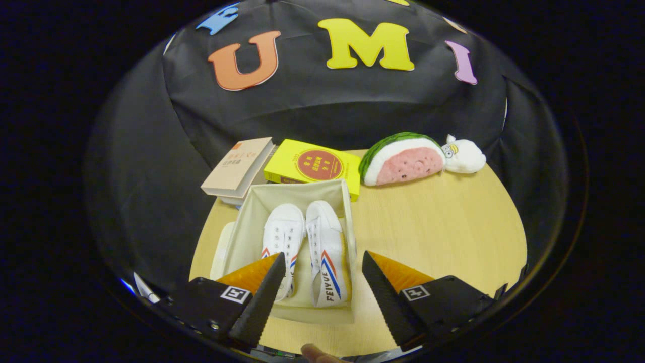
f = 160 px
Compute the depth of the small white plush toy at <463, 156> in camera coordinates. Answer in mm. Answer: around 395 millimetres
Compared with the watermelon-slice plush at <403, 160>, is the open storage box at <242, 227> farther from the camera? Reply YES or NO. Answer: NO
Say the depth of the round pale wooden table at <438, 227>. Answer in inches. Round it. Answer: around 13 inches
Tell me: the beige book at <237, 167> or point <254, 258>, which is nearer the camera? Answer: point <254, 258>
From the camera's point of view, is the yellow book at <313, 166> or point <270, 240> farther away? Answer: the yellow book at <313, 166>
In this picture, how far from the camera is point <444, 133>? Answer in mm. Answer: around 608 millimetres
